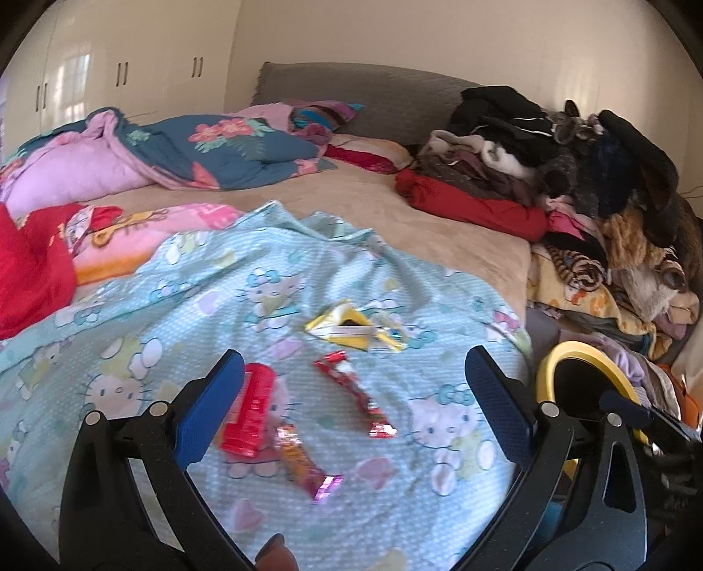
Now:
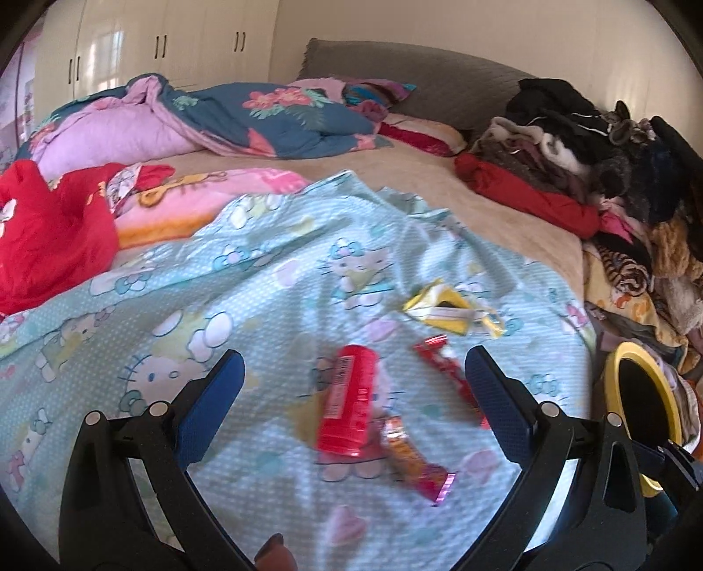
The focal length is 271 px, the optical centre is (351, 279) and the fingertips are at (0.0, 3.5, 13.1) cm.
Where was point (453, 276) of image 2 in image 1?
[365, 295]
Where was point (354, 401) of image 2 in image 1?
[248, 409]
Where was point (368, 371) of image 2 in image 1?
[264, 384]
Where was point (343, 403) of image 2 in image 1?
[239, 410]
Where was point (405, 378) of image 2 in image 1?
[304, 391]
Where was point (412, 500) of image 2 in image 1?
[304, 498]
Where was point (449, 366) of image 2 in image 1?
[344, 380]
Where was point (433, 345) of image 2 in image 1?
[331, 361]
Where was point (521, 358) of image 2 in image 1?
[431, 369]
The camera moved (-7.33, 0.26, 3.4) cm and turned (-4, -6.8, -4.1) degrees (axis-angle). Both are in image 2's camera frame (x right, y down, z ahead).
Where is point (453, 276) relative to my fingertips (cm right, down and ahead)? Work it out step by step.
Same point in image 1: (365, 295)
Lens distortion: too large to triangulate
Estimated depth ≈ 34.9 cm
Right of the camera ≈ 13.8 cm
Down from the camera ≈ -0.4 cm
Offset = (right, down, depth) - fingertips = (13.8, -0.4, 34.9) - (0.0, 3.5, 13.1) = (13.8, -3.9, 21.8) cm
Between the fingers? no
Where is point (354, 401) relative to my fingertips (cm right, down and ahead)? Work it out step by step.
Same point in image 1: (248, 409)
Lens distortion: too large to triangulate
Estimated depth ≈ 18.3 cm
Right of the camera ≈ 0.2 cm
Down from the camera ≈ 8.9 cm
Offset = (right, down, depth) - fingertips = (0.2, 8.9, 18.3) - (0.0, 3.5, 13.1) = (0.2, 5.4, 5.2) cm
Between the fingers? no
